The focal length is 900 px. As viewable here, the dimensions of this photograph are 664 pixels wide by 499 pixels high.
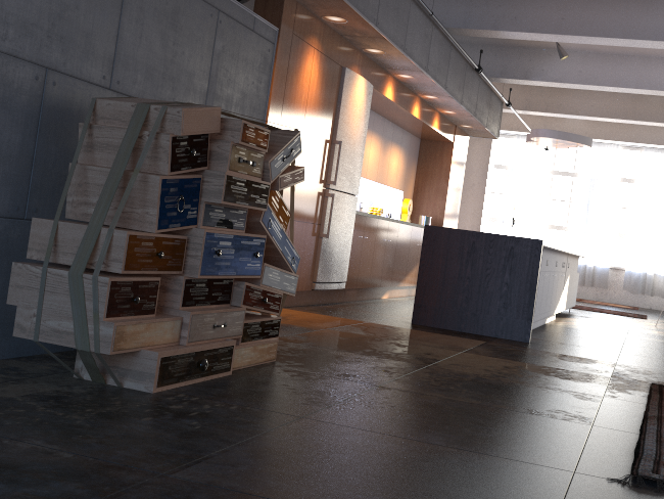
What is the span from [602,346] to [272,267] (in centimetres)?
508

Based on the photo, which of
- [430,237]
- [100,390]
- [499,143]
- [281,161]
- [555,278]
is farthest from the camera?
[499,143]

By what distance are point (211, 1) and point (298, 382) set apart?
2.42 meters

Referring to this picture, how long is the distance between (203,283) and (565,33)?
7539 mm

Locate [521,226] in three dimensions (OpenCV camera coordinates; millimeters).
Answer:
(4632, -560, 21883)

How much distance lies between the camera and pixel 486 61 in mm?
13794

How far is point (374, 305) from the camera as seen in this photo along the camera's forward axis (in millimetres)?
10461

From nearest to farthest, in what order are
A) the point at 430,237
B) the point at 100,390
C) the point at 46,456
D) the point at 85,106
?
the point at 46,456, the point at 100,390, the point at 85,106, the point at 430,237

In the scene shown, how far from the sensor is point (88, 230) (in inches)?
149

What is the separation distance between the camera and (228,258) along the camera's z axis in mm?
4487

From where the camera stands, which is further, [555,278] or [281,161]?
[555,278]

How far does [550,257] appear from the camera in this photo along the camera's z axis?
1015cm

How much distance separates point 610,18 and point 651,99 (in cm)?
581

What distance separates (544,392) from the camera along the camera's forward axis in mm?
5319

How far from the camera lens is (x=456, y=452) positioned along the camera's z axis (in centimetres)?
345

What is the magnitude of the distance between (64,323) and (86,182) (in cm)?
67

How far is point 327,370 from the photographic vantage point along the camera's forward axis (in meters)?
5.07

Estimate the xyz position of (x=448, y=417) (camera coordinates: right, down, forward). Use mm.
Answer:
(535, 766, 4134)

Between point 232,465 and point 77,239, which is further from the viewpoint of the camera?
point 77,239

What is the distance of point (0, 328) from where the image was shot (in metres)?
4.14

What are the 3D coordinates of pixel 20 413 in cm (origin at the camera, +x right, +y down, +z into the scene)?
(-107, 56, 322)

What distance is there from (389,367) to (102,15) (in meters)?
2.59

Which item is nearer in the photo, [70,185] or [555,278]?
[70,185]
